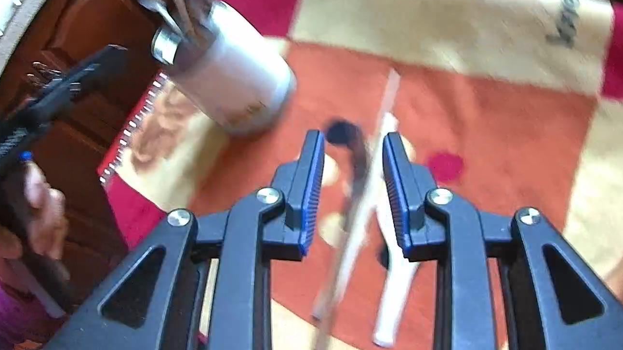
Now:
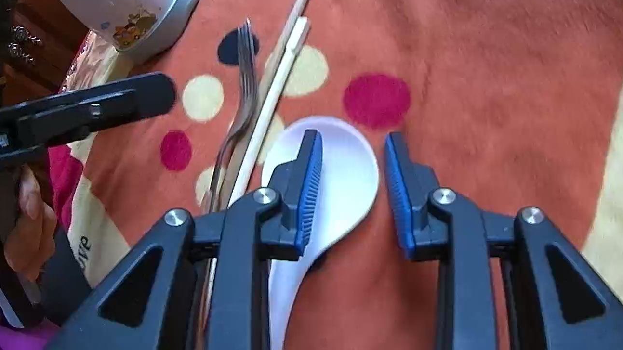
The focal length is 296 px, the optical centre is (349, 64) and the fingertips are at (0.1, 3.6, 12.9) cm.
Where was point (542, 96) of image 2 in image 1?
[535, 157]
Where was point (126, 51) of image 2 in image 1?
[231, 128]
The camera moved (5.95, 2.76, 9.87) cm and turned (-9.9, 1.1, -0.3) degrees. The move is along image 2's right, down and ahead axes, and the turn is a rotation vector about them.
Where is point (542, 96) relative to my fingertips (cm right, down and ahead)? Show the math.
Same point in image 1: (535, 157)
Lens distortion: too large to triangulate
Depth by eye ≈ 11.1 cm
Right of the camera ≈ 8.6 cm
Down from the camera ≈ 1.4 cm
From the fingertips = (right, down, depth) - fingertips = (8.6, 1.4, 11.1) - (0.1, 3.6, 12.9) = (8.5, -2.2, -1.8) cm
Is that point where the fingertips would close? no
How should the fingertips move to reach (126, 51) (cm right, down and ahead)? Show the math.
Same point in image 1: (231, 128)
Lens distortion: too large to triangulate
Depth by eye ≈ 19.8 cm
Right of the camera ≈ -18.8 cm
Down from the camera ≈ -1.1 cm
From the fingertips = (right, down, depth) - fingertips = (-18.8, -1.1, 19.8) - (0.1, 3.6, 12.9) = (-18.9, -4.7, 6.9) cm
Is that point where the fingertips would close? no
